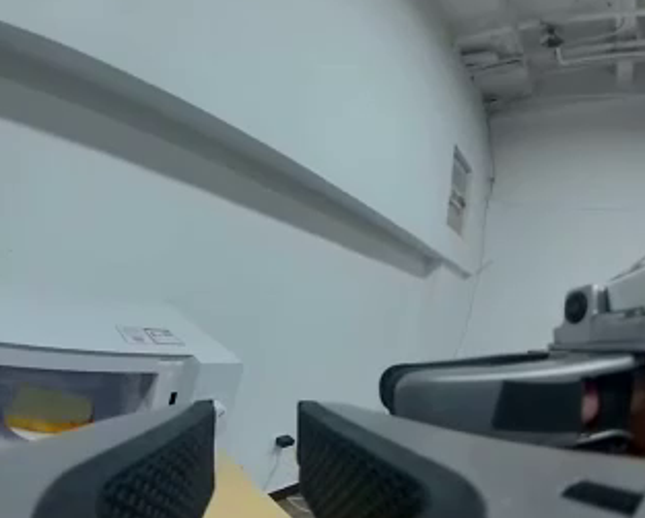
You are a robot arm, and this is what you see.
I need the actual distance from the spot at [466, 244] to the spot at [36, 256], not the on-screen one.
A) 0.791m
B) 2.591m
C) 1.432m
B

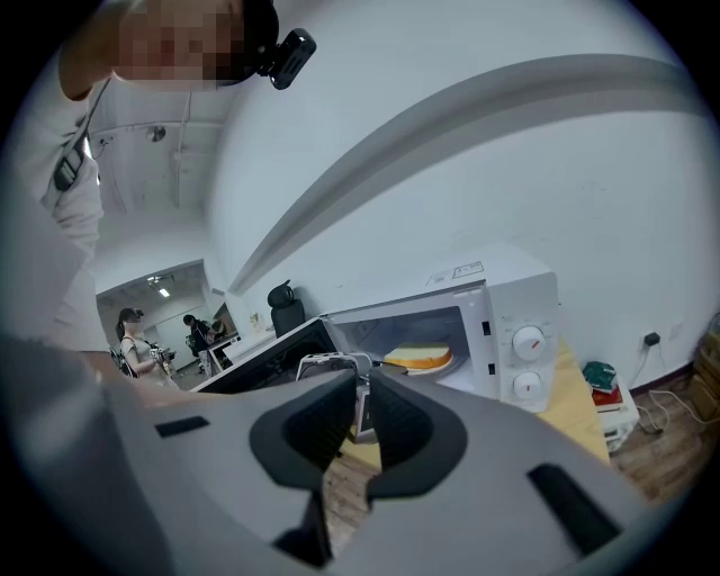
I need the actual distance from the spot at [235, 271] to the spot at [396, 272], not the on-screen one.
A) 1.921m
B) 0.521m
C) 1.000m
A

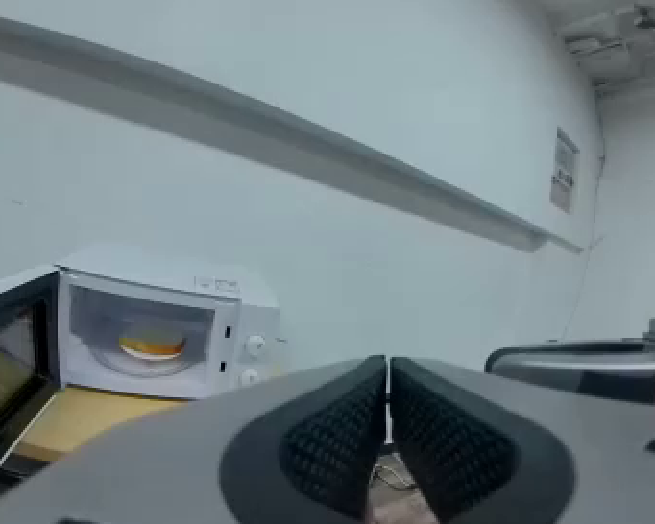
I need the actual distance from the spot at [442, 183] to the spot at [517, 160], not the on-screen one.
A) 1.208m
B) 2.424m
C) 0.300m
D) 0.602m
D

